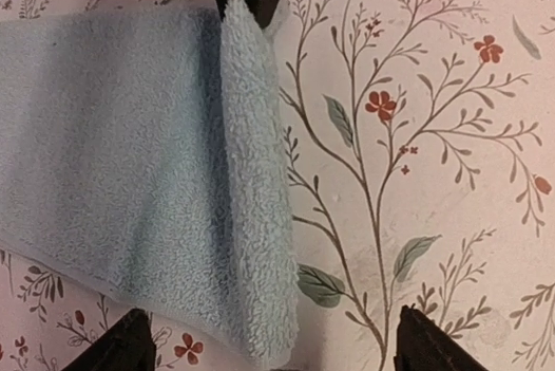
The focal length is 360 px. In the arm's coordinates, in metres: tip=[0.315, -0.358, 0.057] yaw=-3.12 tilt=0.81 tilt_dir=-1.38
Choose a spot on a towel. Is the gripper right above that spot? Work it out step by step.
Towel: pixel (118, 158)
Where the gripper would land: (287, 319)
Gap right in the picture ~ -0.087 m
Gap up in the picture ~ 0.071 m
Picture right, in the arm's axes = (cos(yaw), sin(yaw)) = (cos(-3.12), sin(-3.12)) = (-1.000, -0.022)
Picture up, in the arm's axes = (-sin(yaw), cos(yaw)) = (0.022, -1.000)
Move = gap right * picture right + gap up * picture up = -0.087 * (-1.000, -0.022) + 0.071 * (0.022, -1.000) = (0.089, -0.069) m
New position = tip + move = (0.315, -0.358) + (0.089, -0.069) = (0.404, -0.427) m
Distance to move = sqrt(0.089**2 + (-0.069)**2) = 0.113 m
Lined up (within 0.02 m)? 0.113 >= 0.02, so no
